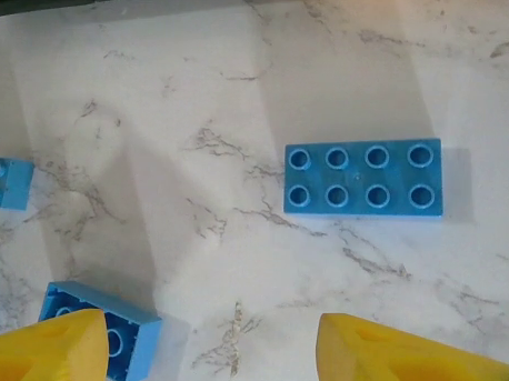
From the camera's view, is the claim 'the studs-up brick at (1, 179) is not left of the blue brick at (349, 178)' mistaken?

Yes

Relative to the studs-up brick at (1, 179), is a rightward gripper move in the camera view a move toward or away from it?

Away from

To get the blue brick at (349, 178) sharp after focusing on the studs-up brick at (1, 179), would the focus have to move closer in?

Yes

